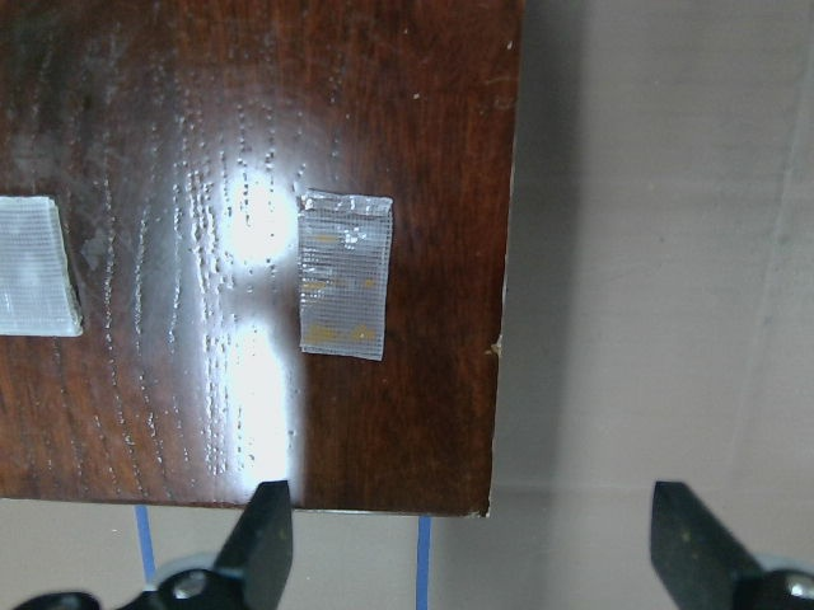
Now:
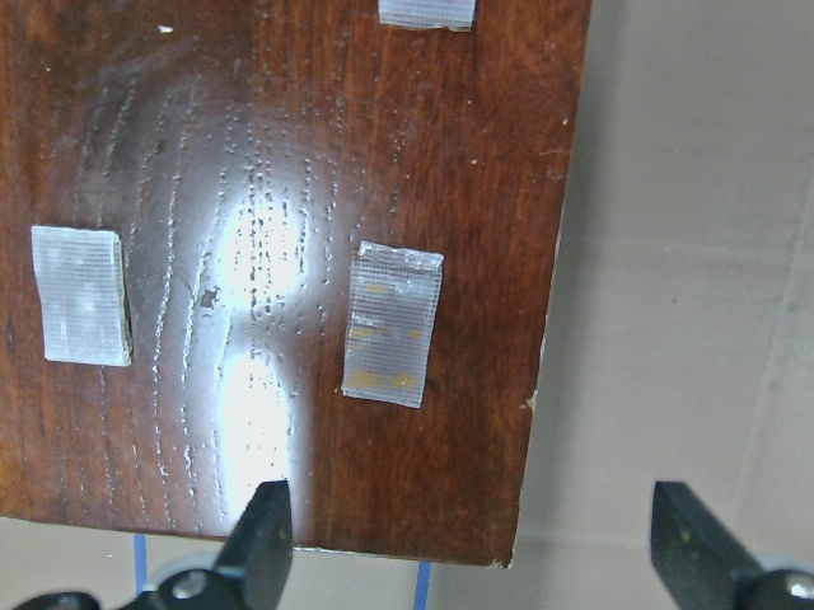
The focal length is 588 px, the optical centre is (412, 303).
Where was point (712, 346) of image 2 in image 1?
[703, 284]
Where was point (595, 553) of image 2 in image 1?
[595, 500]
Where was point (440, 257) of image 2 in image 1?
[389, 201]
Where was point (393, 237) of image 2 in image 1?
[338, 182]
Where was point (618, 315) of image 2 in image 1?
[604, 259]
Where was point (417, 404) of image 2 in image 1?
[379, 357]
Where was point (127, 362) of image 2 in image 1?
[79, 332]
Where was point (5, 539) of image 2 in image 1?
[11, 520]
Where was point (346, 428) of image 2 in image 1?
[309, 386]
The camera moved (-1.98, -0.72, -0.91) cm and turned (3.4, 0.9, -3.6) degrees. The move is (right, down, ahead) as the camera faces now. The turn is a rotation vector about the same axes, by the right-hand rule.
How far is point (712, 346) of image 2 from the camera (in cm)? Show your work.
In image 1: (703, 284)
Lens distortion: small
Without the rotation = (703, 284) rotated by (-3.4, -0.9, 3.6) degrees = (691, 337)
Shift in x = 691 - 712 = -21 px
Pixels from centre = 691 - 412 = 279 px
Depth = (focal length * move right - pixels from centre * move ahead) / shift = (588 * (-1.98) - 279 * (-0.91)) / (-21) = (-1164.24 - (-253.89)) / (-21) = -910.35 / (-21) = 43.4 cm
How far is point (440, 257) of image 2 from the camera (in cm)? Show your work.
In image 1: (389, 201)
Lens distortion: small
Without the rotation = (389, 201) rotated by (-3.4, -0.9, 3.6) degrees = (385, 235)
Shift in x = 385 - 440 = -55 px
Pixels from centre = 385 - 412 = -27 px
Depth = (focal length * move right - pixels from centre * move ahead) / shift = (588 * (-1.98) - (-27) * (-0.91)) / (-55) = (-1164.24 - 24.57) / (-55) = -1188.81 / (-55) = 21.6 cm
